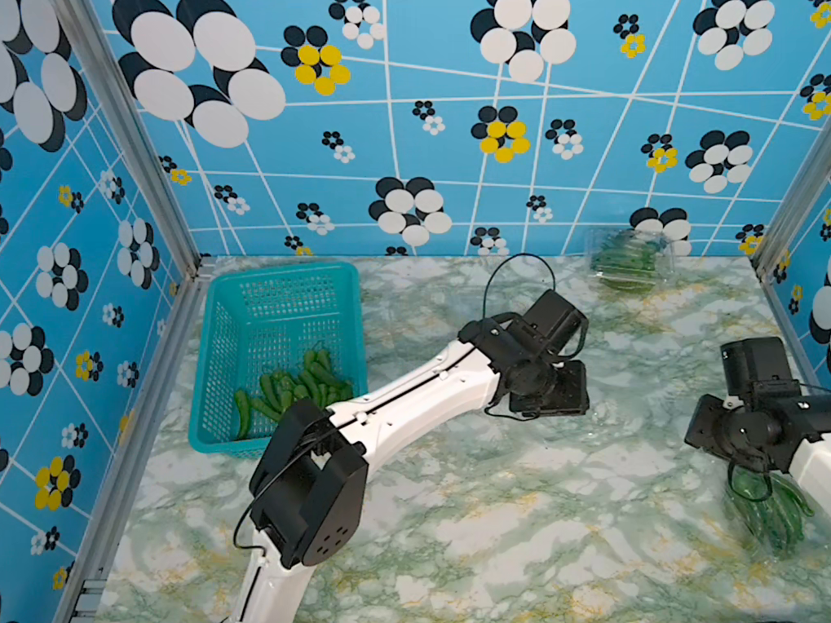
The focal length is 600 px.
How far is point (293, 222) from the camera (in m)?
1.203
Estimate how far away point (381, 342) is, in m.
1.103
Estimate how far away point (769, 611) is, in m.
0.807
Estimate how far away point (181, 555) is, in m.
0.856
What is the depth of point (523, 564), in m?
0.854
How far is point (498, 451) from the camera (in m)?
0.961
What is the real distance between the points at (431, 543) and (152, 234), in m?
0.767
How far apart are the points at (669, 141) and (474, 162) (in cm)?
34.5
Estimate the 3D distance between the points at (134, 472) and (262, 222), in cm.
51.3
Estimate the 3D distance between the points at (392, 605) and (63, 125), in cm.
83.0
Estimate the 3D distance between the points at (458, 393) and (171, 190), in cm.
81.7
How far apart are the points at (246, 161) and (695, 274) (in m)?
0.895
